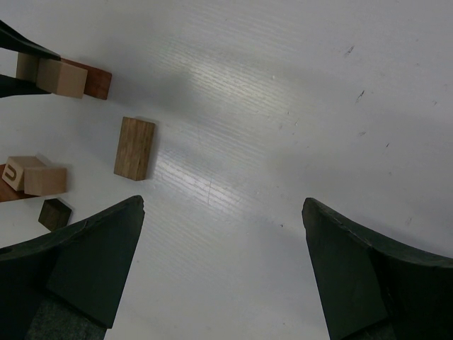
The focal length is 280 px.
Camera-to-tan block @ (16, 166) range? Answer in a sentence.
The depth at the tan block @ (16, 166) is 31.1 cm.
The gripper must shift which way to line up with the tan block @ (16, 166), left or right? Answer in a sentence.
From the hand's current position, the tan block @ (16, 166) is to the left.
Does the tan cube @ (27, 63) lie on the left-hand or right-hand side of the gripper? Answer in a sentence.
Measured against the claw, the tan cube @ (27, 63) lies left.
how far till the fingertips are even with the tan cube @ (27, 63)
Answer in a sentence.
Projected onto the approach axis, the distance from the fingertips to the tan cube @ (27, 63) comes to 16.2 cm.
